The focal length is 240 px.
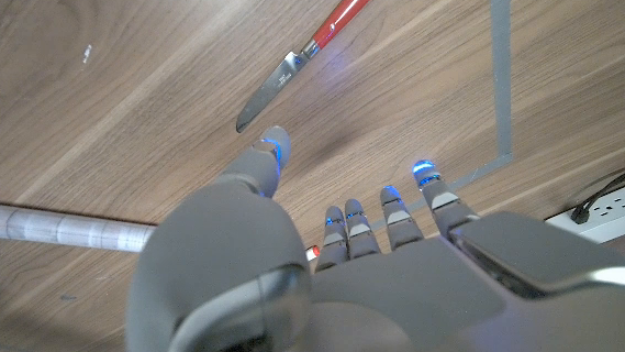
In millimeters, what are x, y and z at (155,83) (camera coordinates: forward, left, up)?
(256, 167, 90)

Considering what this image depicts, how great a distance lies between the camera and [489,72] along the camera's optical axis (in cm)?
30.9

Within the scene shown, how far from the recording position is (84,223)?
313 mm

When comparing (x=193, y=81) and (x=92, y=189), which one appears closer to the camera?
(x=193, y=81)

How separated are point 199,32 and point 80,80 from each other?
0.13 metres

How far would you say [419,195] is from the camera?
0.41 meters

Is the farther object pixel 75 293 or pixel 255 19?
pixel 75 293

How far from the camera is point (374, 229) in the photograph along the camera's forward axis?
43.7cm

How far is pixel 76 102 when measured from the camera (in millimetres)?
254

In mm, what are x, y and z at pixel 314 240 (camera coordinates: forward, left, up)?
(434, -3, -108)

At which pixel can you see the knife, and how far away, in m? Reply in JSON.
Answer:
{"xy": [270, 95], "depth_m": 0.279}

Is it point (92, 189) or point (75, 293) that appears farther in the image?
point (75, 293)

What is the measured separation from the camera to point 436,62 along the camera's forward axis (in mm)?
292

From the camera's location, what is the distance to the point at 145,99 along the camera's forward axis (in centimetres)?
26.3

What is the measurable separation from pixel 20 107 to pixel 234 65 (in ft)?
0.76

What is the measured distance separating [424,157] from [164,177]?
36.6cm

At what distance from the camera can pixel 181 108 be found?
0.898 ft

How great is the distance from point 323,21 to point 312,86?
5.8 cm
